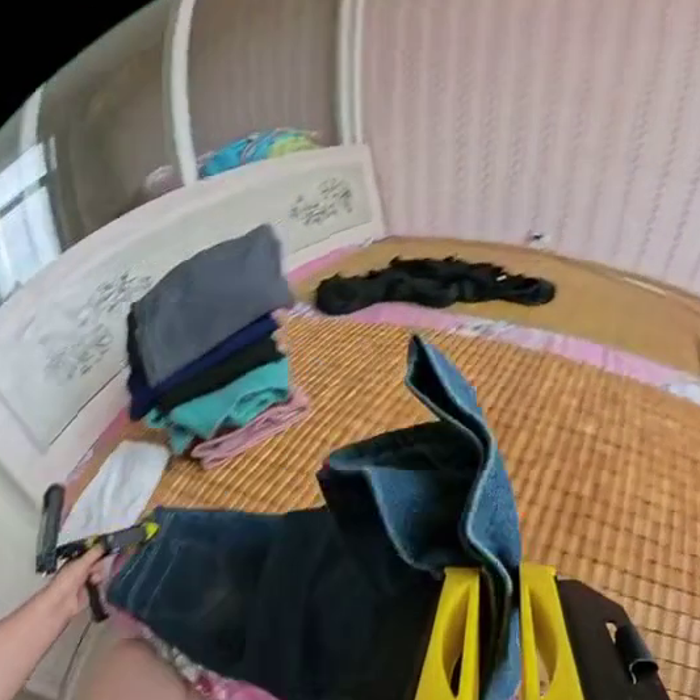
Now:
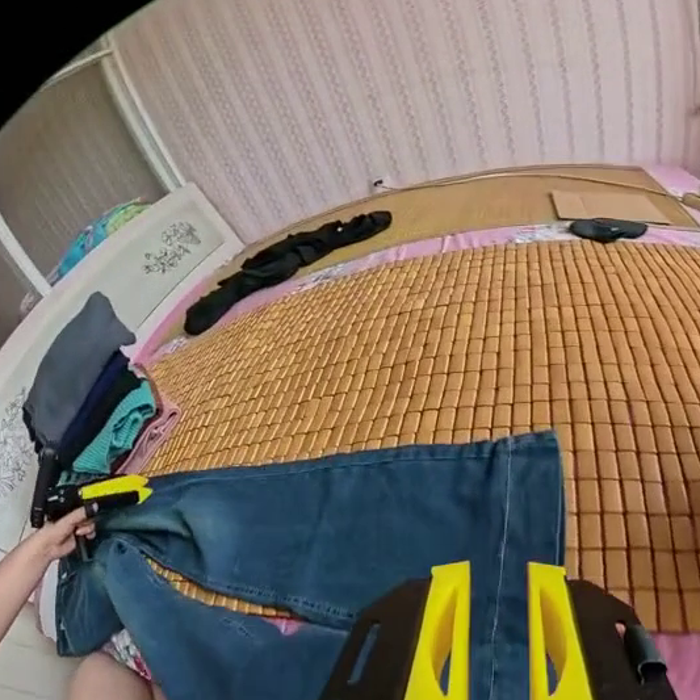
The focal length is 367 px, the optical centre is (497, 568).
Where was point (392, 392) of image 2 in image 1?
[564, 522]
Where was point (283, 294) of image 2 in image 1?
[438, 326]
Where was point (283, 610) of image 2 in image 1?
out of view
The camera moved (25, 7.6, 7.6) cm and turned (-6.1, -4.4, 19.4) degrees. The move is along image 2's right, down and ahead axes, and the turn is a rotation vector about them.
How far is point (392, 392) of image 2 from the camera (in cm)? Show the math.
Match in image 1: (564, 522)
Lens distortion: too large to triangulate
Depth by eye: about 45.9 cm
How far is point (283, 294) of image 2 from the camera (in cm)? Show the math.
Match in image 1: (438, 326)
Lens distortion: too large to triangulate
Depth by eye: about 70.7 cm
